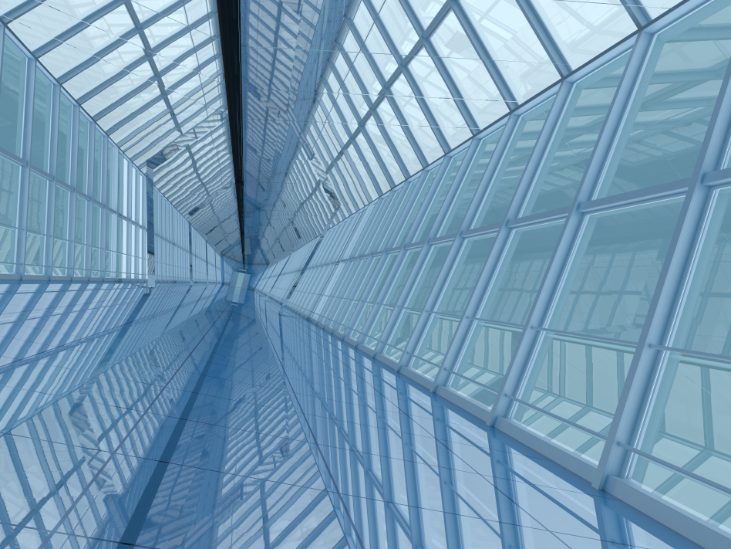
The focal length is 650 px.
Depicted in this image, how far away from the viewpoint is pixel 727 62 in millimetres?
44152

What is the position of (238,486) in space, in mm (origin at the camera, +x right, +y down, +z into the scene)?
(-533, 844, 3119)

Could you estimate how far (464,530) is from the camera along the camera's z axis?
324cm

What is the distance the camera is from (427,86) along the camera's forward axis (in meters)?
9.62

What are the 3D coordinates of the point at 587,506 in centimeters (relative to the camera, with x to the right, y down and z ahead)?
(125, 124, 426)

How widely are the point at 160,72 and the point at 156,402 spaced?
7518mm

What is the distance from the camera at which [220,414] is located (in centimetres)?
456

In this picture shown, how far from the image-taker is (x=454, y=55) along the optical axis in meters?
8.15

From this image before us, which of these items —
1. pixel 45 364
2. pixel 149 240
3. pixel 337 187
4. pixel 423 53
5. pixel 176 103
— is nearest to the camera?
pixel 45 364

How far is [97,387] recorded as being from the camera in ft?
14.9

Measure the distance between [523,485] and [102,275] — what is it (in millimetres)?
19356

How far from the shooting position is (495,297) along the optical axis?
28.4 metres

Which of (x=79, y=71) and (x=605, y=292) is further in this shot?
(x=605, y=292)

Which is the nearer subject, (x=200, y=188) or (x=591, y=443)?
(x=200, y=188)

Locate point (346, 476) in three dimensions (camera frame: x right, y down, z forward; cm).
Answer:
(-10, 96, 370)

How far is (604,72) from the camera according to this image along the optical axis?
40.0 m

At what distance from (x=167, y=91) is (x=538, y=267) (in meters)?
23.4

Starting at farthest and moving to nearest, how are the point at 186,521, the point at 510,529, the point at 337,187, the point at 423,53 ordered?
1. the point at 337,187
2. the point at 423,53
3. the point at 510,529
4. the point at 186,521

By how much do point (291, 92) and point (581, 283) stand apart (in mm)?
27447

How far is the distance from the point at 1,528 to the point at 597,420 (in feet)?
118

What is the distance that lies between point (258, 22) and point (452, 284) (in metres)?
20.0

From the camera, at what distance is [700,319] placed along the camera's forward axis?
133 ft

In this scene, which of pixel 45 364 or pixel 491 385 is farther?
pixel 491 385
